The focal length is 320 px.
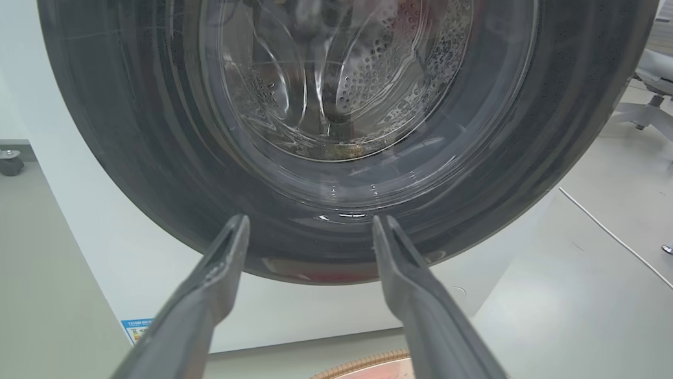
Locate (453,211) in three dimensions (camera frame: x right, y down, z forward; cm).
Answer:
(13.6, 2.6, 38.5)

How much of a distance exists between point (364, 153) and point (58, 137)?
30.4 cm

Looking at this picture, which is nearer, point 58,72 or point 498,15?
point 58,72

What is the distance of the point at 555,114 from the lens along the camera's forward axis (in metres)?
0.338

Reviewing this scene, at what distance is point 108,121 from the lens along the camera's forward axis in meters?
0.247

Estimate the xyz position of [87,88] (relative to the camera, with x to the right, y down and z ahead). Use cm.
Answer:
(-18.8, -7.7, 22.7)

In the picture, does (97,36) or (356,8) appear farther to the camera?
(356,8)

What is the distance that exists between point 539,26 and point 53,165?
1.515 ft

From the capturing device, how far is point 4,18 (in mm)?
196

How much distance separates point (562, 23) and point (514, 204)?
0.183 meters

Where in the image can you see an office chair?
[671, 77]

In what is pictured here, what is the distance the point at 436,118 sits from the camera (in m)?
0.375

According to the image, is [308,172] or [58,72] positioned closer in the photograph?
[58,72]

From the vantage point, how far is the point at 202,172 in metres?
0.307

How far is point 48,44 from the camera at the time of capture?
8.12 inches

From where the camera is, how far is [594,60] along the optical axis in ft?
1.021

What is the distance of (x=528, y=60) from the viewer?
0.318m

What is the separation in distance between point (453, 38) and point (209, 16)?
9.23 inches
